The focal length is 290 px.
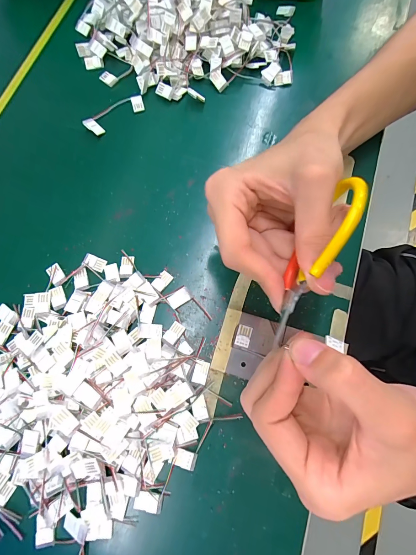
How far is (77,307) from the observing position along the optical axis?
0.240 metres

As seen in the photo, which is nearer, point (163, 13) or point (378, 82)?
point (378, 82)

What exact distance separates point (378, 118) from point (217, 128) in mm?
145

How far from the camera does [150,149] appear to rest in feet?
0.953

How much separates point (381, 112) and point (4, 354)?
367mm

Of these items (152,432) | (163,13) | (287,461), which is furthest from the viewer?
(163,13)

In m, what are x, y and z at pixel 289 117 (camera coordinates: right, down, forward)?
(0.084, -0.166, 0.299)

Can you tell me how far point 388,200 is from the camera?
1.171m

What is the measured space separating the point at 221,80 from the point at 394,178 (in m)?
1.145

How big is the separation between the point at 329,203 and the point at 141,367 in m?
0.171

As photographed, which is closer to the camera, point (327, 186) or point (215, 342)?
point (327, 186)

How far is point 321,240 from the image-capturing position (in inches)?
5.97

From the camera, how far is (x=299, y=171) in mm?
158

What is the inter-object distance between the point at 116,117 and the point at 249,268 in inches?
9.55

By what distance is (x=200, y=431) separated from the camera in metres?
0.218

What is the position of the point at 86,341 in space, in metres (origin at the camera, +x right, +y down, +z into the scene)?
(-0.095, 0.050, 0.224)

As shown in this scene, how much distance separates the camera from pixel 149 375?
21.8cm

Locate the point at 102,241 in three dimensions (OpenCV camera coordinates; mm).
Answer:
(-96, -33, 264)

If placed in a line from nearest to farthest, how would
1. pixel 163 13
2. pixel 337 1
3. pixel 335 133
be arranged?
pixel 335 133
pixel 163 13
pixel 337 1

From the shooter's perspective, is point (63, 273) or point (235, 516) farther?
point (63, 273)

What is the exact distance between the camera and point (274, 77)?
307 millimetres

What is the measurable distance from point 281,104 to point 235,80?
0.059 meters

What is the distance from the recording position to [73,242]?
0.264 m
